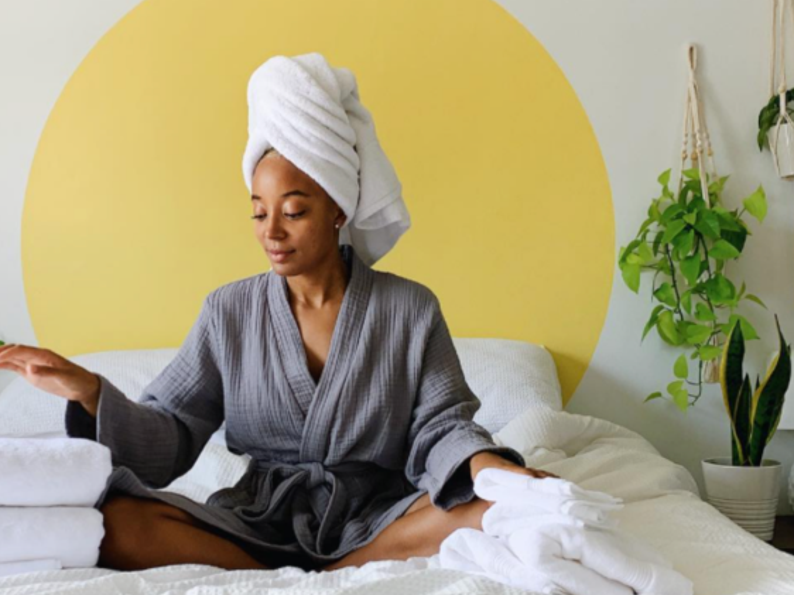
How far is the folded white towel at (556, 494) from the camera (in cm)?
138.1
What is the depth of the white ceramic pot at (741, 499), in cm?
256.4
